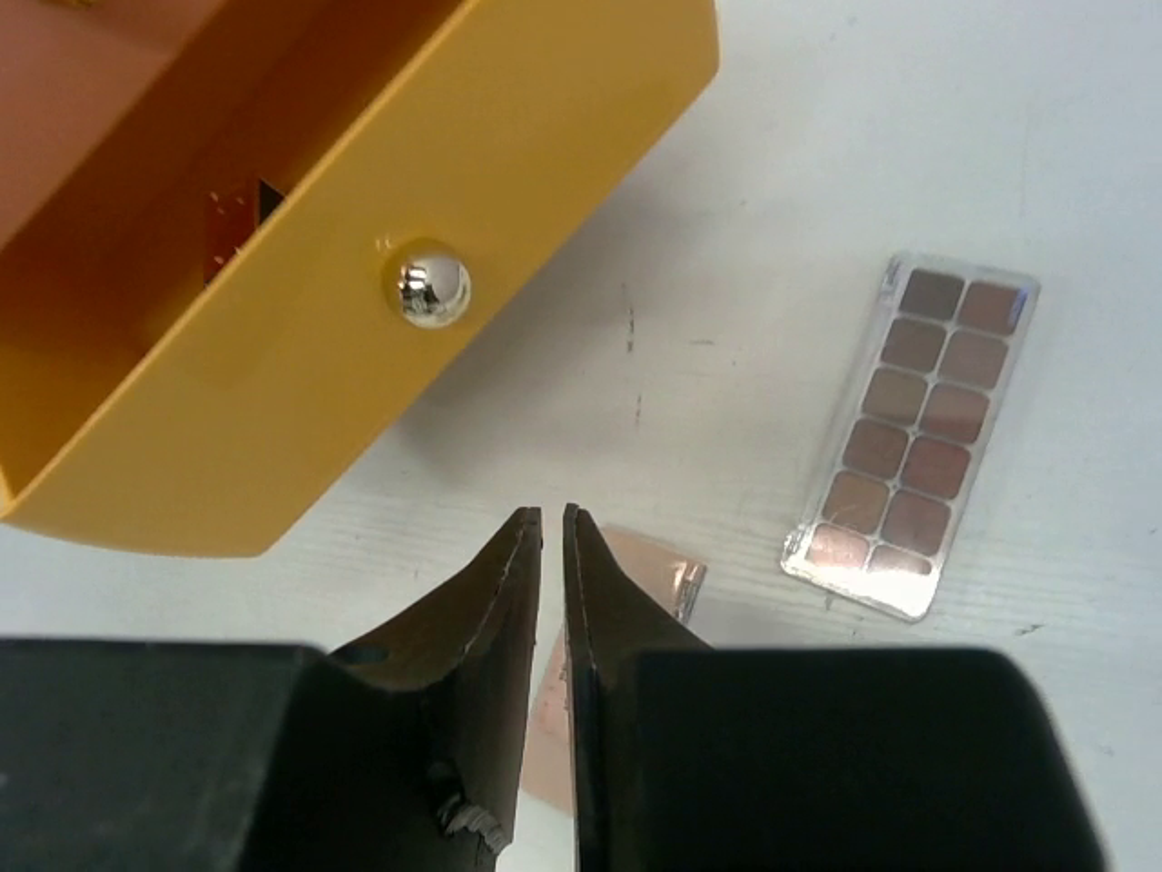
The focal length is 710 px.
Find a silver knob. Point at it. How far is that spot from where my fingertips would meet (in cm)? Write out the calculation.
Where the fingertips would meet: pixel (551, 526), depth ≈ 14.9 cm
Silver knob: pixel (433, 286), depth ≈ 18.0 cm
Ahead = object depth - fingertip depth = 18.0 - 14.9 = 3.1 cm
Right of the fingertips ≈ -3.1 cm
Down from the fingertips ≈ -5.7 cm
Straight-line distance = √(ahead² + right² + down²) = √(3.1² + (-3.1)² + (-5.7)²) = 7.2 cm
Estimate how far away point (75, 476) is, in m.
0.17
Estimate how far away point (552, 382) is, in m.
0.32
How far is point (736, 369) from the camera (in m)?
0.29
